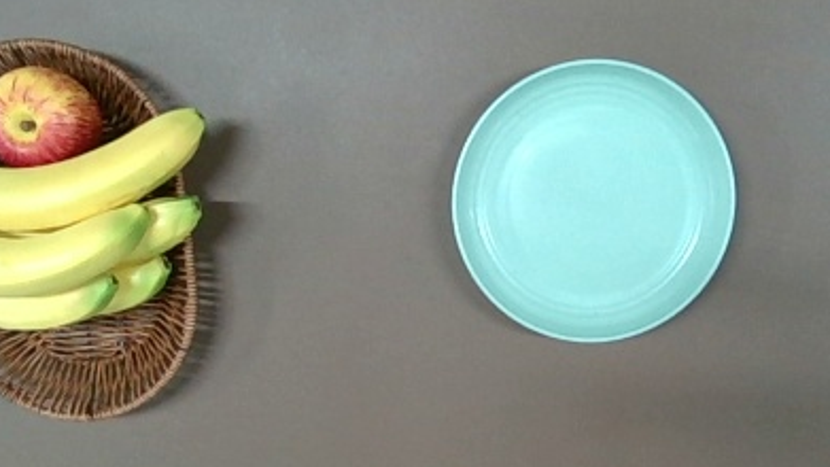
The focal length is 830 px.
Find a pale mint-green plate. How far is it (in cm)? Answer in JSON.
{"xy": [595, 177], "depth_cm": 59.5}
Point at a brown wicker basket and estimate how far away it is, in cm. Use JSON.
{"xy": [96, 368], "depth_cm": 64.0}
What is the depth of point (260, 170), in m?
0.61
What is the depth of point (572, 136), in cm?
59.0
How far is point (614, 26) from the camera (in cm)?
57.7
